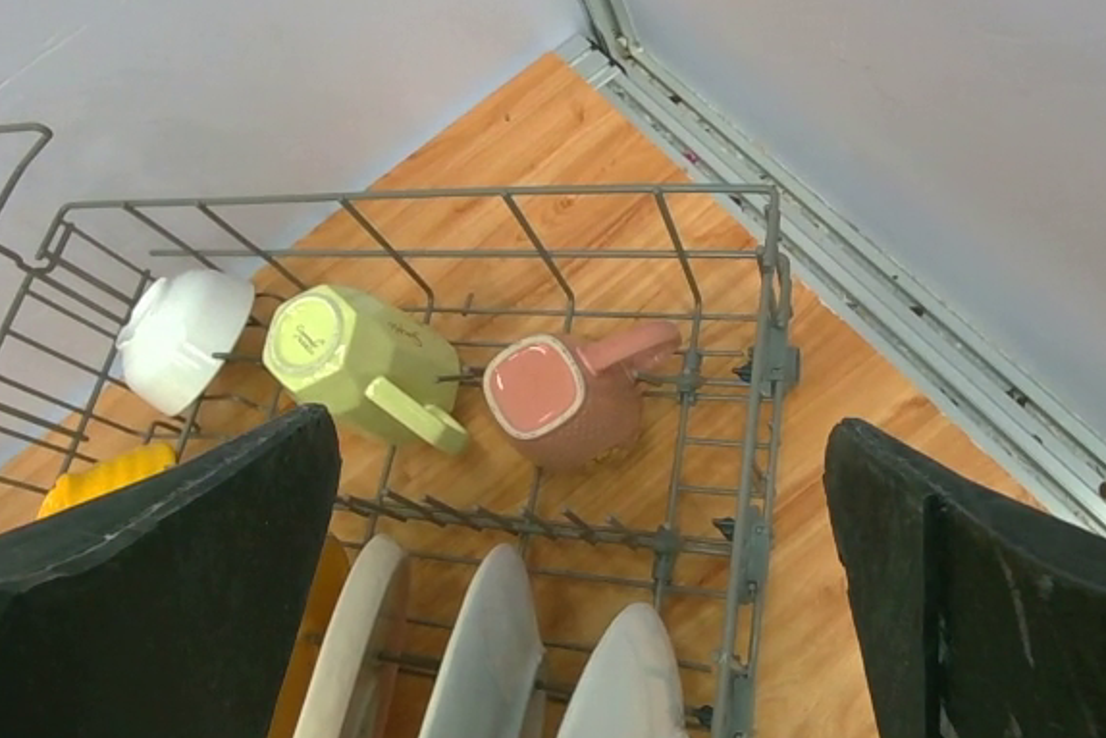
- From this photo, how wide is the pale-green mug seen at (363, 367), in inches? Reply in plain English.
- From the image, the width of the pale-green mug seen at (363, 367) is estimated at 3.0 in.
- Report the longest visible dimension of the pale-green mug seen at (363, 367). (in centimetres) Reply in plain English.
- The estimated length of the pale-green mug seen at (363, 367) is 12.4 cm.
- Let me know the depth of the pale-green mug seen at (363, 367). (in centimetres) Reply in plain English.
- From the viewpoint of this photo, the pale-green mug seen at (363, 367) is 46.6 cm away.
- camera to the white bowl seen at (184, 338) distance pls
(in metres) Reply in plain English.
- The depth of the white bowl seen at (184, 338) is 0.554 m.
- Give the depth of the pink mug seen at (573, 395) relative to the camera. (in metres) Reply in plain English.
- The camera is separated from the pink mug seen at (573, 395) by 0.415 m.
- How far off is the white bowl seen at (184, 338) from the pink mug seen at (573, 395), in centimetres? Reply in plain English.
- Measured in 3D, the distance from the pink mug seen at (573, 395) to the white bowl seen at (184, 338) is 30.3 cm.
